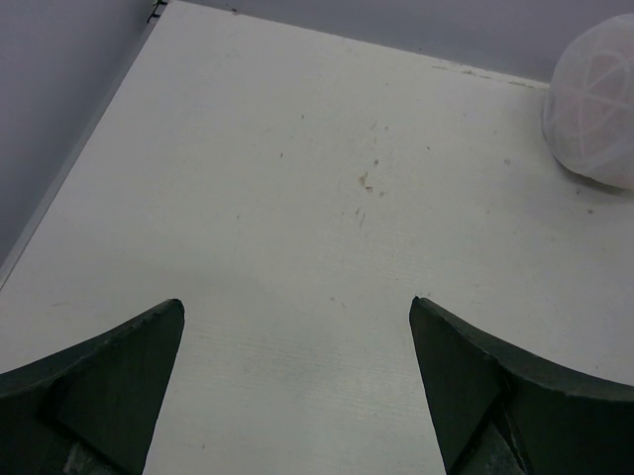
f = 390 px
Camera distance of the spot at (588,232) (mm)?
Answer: 429 millimeters
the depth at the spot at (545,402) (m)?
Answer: 0.064 meters
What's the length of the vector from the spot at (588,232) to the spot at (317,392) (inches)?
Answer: 13.8 inches
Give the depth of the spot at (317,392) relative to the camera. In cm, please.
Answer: 32.0 centimeters
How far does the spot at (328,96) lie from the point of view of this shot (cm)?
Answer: 47.5 centimeters
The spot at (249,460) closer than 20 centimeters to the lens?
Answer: no
